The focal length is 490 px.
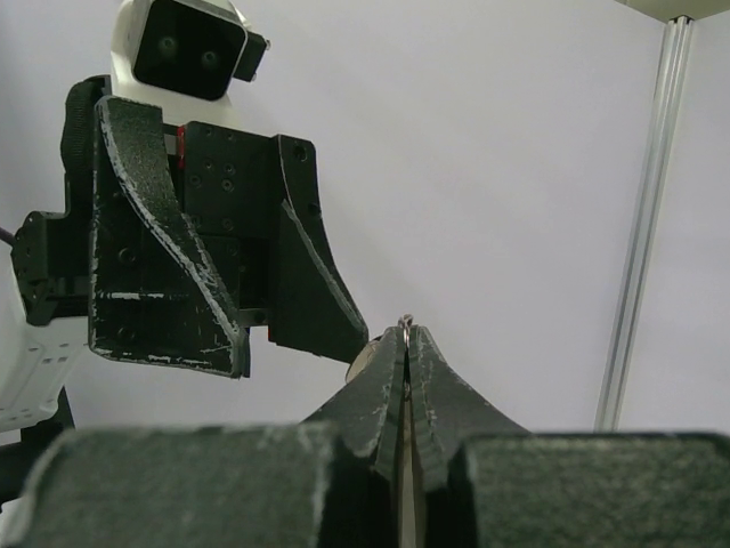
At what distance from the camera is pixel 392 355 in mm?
116

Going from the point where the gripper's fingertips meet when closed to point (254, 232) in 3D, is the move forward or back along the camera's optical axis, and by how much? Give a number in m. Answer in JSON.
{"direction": "forward", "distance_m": 0.089}

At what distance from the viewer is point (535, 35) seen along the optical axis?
0.711m

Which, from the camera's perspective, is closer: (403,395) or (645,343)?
(403,395)

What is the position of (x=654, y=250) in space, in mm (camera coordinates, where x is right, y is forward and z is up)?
(510, 820, 41)

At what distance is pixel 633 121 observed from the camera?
2.629 feet

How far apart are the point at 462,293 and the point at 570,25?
0.448 metres

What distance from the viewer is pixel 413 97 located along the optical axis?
2.157 feet

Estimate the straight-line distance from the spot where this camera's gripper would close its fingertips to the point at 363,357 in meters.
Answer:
0.032

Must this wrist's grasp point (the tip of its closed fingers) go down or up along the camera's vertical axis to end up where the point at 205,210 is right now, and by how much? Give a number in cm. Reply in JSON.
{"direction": "up", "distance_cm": 4.7}

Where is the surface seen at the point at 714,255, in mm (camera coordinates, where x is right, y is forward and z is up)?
(548, 718, 30)

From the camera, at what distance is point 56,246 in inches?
11.80

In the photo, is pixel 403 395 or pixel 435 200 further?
pixel 435 200

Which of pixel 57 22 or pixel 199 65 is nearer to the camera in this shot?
pixel 199 65

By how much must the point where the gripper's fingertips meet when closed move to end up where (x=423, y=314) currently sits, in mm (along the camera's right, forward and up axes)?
(73, 562, -40)

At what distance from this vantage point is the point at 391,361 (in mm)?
112

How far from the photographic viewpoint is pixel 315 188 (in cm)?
23.9

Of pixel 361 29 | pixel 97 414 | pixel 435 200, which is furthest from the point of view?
pixel 435 200

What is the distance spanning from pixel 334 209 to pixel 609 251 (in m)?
0.502

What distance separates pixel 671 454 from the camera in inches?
1.18

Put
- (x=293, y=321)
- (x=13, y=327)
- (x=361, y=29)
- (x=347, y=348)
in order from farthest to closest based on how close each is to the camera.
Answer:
(x=361, y=29)
(x=13, y=327)
(x=293, y=321)
(x=347, y=348)

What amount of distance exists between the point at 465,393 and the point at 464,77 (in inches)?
26.38

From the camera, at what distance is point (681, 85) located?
792 mm

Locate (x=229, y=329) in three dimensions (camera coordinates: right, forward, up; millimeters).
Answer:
(-42, 158, -17)

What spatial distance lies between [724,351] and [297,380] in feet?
2.078

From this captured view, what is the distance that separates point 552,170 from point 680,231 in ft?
0.821

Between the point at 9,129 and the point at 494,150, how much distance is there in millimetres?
575
